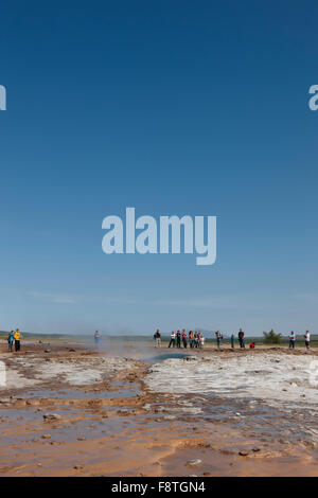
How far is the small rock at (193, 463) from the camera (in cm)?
634.8
